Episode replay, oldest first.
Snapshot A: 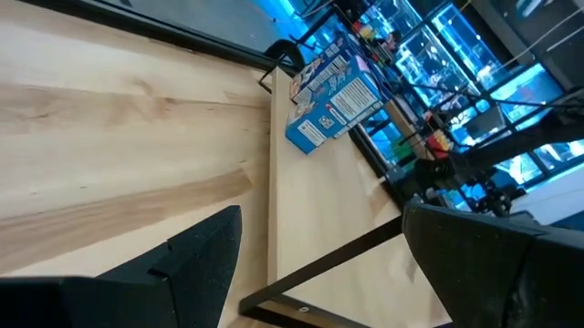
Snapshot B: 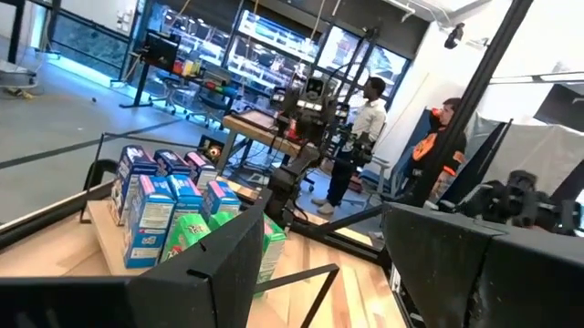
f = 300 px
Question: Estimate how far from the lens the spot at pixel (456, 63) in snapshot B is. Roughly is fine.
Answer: 161 inches or so.

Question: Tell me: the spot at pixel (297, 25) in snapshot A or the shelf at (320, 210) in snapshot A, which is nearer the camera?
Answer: Looks like the shelf at (320, 210) in snapshot A.

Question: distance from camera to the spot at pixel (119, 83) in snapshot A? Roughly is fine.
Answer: Around 12 inches.

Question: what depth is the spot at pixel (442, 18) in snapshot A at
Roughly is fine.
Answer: 128 inches, roughly.

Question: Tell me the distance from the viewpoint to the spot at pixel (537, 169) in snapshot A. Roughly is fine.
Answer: It's 110 inches away.

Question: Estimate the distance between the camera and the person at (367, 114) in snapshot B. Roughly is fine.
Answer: Roughly 117 inches.

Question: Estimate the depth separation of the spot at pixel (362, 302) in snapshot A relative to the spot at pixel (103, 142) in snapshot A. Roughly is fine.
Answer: By about 2 inches.

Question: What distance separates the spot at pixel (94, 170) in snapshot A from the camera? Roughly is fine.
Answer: That's 9 inches.

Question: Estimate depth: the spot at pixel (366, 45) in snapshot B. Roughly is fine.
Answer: Depth: 165 inches.

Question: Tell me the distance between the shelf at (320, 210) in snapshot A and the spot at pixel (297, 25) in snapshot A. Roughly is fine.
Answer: They're about 167 inches apart.

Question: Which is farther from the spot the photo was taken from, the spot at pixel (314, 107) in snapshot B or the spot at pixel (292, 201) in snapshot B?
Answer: It's the spot at pixel (292, 201) in snapshot B.

